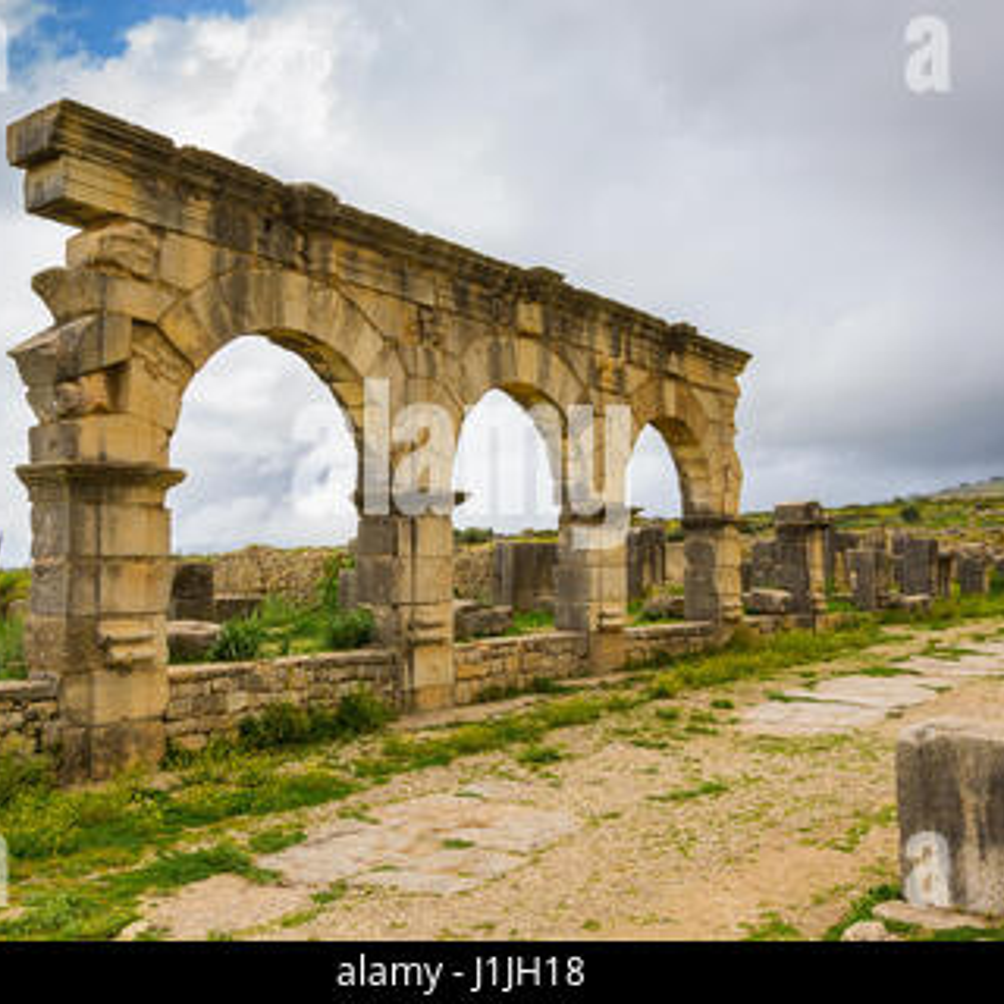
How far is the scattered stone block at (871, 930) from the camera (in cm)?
367.5
